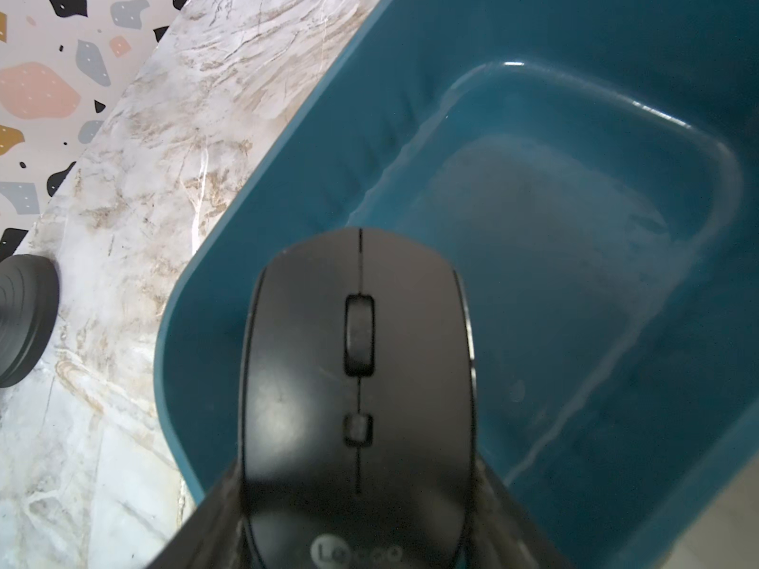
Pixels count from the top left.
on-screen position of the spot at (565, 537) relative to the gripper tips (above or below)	Below.
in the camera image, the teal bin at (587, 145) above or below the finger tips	Above.
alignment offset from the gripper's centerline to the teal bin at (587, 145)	0.106 metres right, 0.075 metres up.
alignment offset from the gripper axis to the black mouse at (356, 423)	0.001 metres left, 0.036 metres up.
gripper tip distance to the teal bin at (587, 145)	0.163 metres.
